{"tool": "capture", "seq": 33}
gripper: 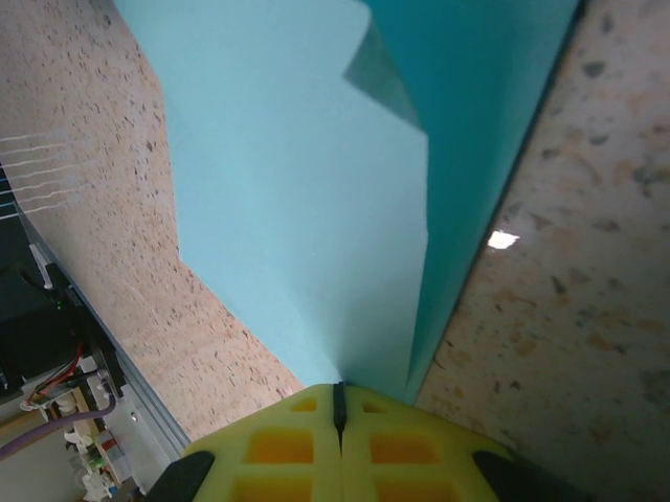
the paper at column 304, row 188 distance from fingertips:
2.0 inches
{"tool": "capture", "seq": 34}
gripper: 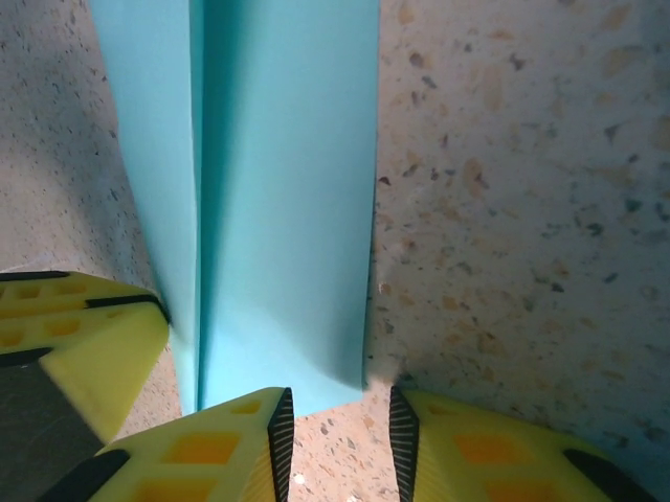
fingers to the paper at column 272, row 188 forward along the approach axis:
0.9 inches
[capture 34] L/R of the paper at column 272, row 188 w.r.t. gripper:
Left
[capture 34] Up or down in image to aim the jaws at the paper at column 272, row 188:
Up
